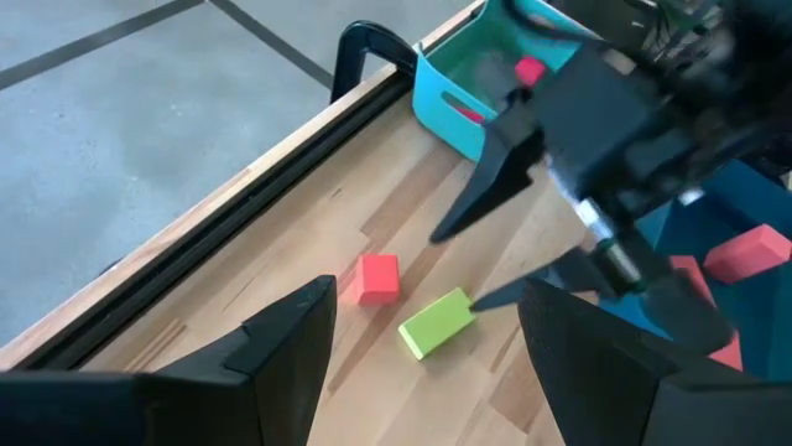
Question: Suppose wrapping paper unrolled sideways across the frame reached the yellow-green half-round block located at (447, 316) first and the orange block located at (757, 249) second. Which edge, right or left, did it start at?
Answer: left

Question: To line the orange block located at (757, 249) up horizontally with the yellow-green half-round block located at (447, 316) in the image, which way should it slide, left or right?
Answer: left

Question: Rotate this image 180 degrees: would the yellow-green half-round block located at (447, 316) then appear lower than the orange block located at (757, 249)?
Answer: no

